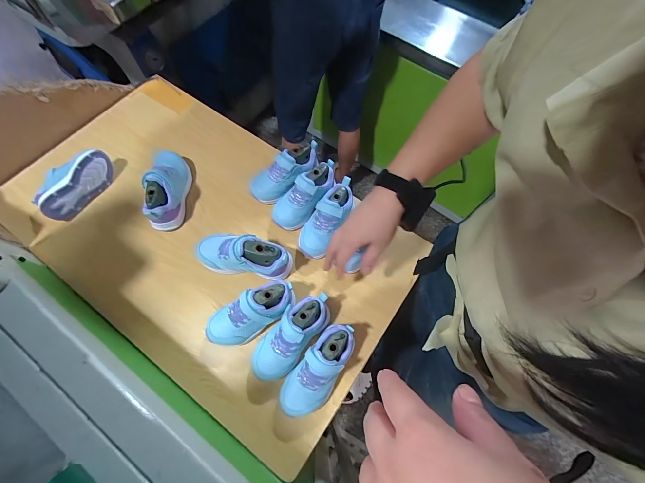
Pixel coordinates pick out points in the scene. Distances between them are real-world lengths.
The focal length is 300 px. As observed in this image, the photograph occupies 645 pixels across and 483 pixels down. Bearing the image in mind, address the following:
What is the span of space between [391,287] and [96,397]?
46.5 cm

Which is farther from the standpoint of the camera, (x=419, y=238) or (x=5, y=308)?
(x=419, y=238)

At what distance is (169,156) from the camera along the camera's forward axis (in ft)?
2.03

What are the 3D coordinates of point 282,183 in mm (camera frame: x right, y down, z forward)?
(-81, -116, 596)

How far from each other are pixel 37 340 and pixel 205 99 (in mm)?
1332

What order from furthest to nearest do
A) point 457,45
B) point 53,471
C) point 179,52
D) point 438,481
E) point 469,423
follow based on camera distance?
point 179,52 > point 457,45 > point 53,471 > point 469,423 > point 438,481

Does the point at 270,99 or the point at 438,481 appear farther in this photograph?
the point at 270,99

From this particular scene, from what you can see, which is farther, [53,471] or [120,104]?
[120,104]

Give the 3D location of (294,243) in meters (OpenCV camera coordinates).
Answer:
(-0.055, 0.004, 0.585)

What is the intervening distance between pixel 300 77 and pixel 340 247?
72.2 centimetres

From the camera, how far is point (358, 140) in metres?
1.25

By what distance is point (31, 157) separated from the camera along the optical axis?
2.107 ft

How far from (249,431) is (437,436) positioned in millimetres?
416

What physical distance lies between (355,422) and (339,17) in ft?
4.18

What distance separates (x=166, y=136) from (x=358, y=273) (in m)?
0.55

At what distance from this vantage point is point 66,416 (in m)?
0.36

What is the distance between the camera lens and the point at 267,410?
475 millimetres

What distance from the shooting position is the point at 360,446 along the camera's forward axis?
40.38 inches

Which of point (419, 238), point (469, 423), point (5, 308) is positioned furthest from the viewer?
point (419, 238)

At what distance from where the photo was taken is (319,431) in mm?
465

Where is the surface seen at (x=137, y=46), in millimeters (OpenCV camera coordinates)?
(-592, -623, 946)

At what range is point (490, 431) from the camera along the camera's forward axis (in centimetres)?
15.2

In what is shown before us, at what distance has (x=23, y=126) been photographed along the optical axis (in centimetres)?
60.7
